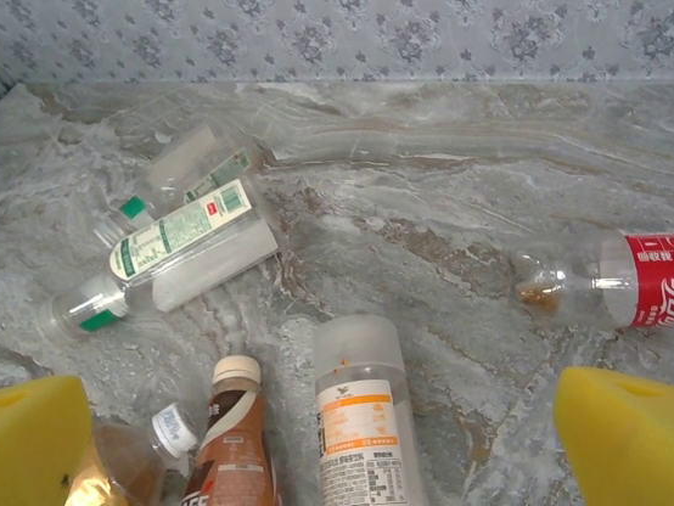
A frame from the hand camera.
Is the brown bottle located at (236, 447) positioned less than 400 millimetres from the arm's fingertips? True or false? true
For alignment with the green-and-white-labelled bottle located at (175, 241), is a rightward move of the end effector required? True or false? false
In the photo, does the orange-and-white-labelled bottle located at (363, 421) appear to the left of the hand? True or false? false
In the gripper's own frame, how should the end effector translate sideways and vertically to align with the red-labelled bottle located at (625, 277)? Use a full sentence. The sideways and vertical offset from the gripper's axis to the red-labelled bottle located at (625, 277) is 0.180 metres to the right and 0.079 metres down.
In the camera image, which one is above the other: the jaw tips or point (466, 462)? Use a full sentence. In the camera image, the jaw tips are above point (466, 462).
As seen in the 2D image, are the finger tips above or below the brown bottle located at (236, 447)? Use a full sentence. The finger tips appear above the brown bottle located at (236, 447) in the 2D image.
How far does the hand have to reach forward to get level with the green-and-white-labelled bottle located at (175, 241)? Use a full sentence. Moving straight along its axis, the tool tip reaches the level of the green-and-white-labelled bottle located at (175, 241) after 0.248 metres.
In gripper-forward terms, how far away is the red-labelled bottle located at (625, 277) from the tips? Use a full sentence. Depth-wise, along the approach, the red-labelled bottle located at (625, 277) lies in front of the fingers by 0.163 metres.
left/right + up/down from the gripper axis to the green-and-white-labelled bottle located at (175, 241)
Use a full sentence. To line the gripper up with the green-and-white-labelled bottle located at (175, 241) in its own frame, it should move 0.107 metres to the left and 0.100 metres down.
